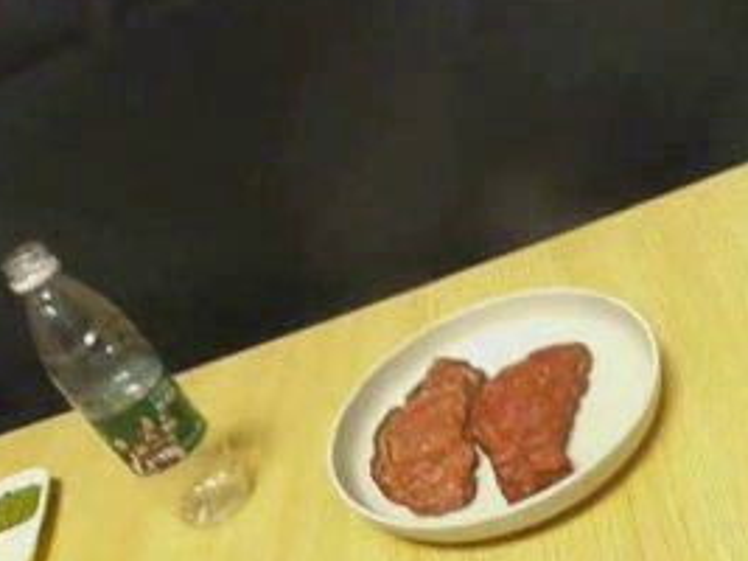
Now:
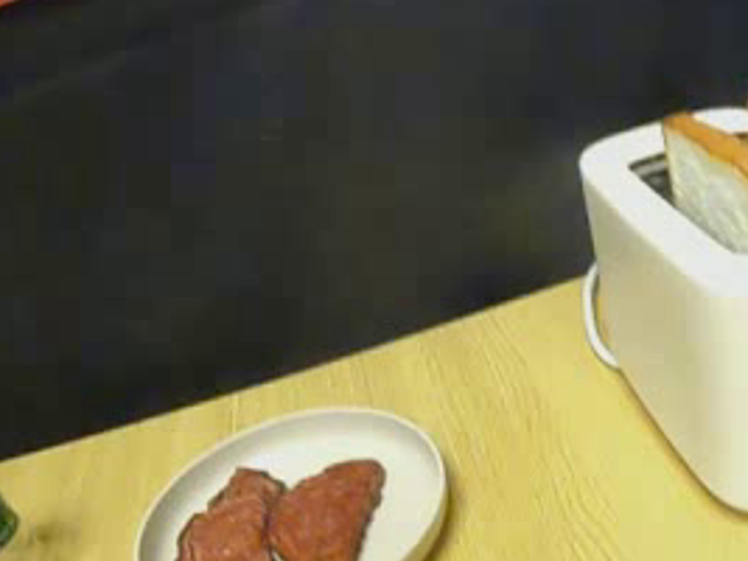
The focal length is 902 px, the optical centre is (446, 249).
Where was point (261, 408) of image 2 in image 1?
[459, 296]
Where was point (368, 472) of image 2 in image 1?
[575, 356]
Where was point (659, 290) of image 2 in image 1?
out of view
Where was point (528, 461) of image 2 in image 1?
[743, 341]
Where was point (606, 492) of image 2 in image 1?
out of view
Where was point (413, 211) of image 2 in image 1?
[611, 93]
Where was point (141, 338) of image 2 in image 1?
[334, 238]
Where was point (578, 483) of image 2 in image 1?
out of view
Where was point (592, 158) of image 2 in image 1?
out of view
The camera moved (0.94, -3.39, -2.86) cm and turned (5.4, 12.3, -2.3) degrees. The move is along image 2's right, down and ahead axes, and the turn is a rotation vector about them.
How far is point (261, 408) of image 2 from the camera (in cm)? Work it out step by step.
Same point in image 1: (459, 296)
Lens distortion: too large to triangulate
Estimated depth ~ 67.0 cm
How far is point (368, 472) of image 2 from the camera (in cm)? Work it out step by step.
Same point in image 1: (575, 356)
Lens distortion: too large to triangulate
Estimated depth ~ 53.3 cm
